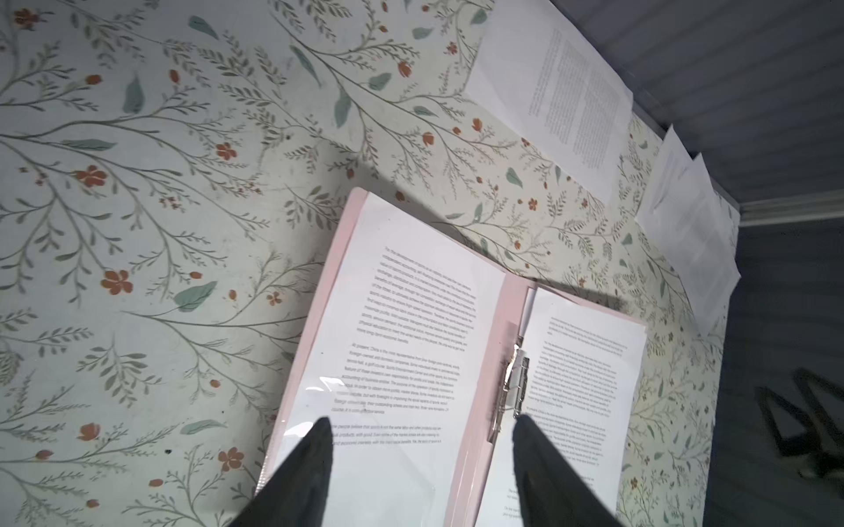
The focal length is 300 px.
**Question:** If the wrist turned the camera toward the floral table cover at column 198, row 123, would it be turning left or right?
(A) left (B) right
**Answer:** (A)

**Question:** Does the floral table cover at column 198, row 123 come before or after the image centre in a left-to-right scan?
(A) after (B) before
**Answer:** (B)

